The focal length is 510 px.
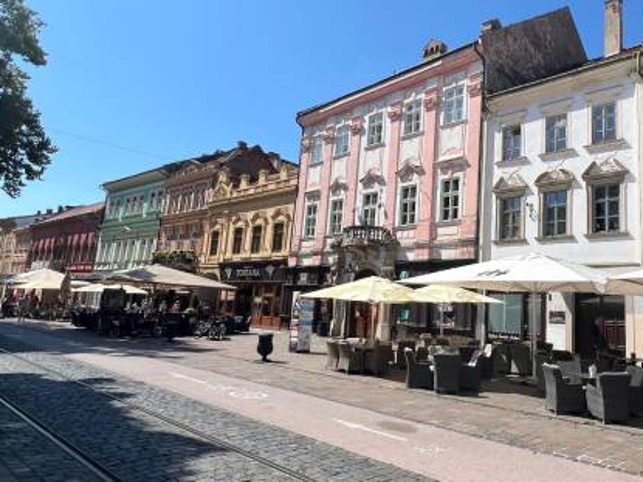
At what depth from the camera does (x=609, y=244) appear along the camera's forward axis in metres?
16.2

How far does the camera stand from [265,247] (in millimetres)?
33566

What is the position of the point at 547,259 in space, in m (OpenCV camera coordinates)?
(5.52, 0.45, 11.70)

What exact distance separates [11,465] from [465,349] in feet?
36.1

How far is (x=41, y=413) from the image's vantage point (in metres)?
9.43

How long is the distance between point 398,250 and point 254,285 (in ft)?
40.5

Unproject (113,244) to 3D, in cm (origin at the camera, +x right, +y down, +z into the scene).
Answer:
(-1834, 22, 5164)

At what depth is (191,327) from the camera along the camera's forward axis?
2833 cm

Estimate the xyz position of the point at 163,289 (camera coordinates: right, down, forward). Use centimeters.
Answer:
(-1051, 330, 3852)

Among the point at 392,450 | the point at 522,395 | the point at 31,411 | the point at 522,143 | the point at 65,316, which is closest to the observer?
the point at 392,450

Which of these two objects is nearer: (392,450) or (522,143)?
(392,450)

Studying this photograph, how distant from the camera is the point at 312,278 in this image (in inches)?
1134

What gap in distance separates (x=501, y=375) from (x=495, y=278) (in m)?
4.72

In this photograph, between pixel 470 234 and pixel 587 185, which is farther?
pixel 470 234

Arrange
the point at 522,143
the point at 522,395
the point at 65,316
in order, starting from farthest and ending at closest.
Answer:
the point at 65,316 > the point at 522,143 > the point at 522,395

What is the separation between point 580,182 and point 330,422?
1375 centimetres

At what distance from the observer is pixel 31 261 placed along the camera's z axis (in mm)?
68114

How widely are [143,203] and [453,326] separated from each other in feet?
115

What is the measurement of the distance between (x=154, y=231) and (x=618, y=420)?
42.0 m

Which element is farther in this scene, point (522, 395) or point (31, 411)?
point (522, 395)

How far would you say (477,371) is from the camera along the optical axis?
38.7 ft

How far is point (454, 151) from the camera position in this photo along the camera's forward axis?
888 inches

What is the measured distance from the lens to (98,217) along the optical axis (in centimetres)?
5559
